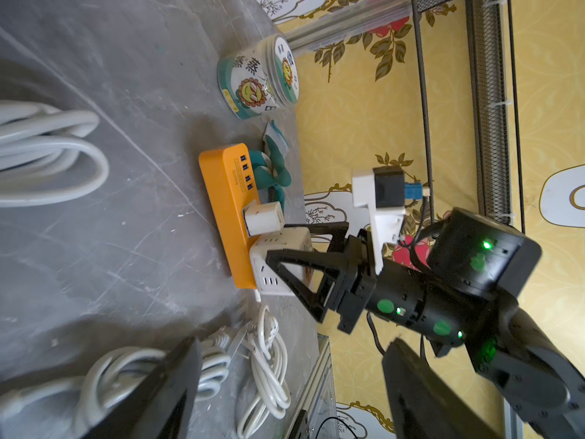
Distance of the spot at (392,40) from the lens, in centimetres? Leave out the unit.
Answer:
54.5
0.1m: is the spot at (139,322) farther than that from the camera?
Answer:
Yes.
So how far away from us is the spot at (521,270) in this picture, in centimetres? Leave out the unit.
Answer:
17.5
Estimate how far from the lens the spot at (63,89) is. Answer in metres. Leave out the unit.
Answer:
0.165
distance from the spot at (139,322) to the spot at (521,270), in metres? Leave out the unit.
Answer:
0.294
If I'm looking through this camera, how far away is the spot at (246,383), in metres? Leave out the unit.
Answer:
0.334
